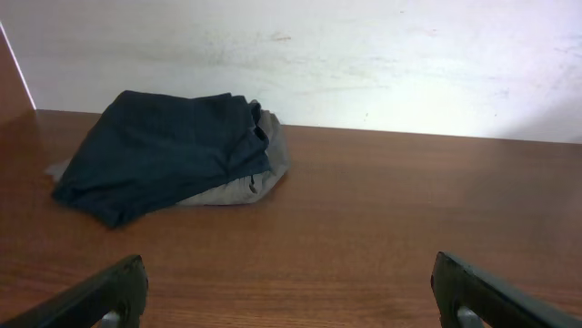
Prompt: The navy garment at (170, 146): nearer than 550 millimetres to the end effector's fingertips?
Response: yes

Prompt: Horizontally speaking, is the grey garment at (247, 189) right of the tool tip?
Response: no

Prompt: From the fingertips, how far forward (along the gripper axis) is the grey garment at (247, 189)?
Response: 247 millimetres

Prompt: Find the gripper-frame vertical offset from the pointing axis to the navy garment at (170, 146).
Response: 81 millimetres down

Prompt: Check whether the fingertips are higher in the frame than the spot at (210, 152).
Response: no

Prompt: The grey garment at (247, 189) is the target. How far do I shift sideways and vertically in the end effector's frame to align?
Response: 55 millimetres left, 118 millimetres down

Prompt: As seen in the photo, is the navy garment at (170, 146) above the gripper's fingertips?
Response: yes

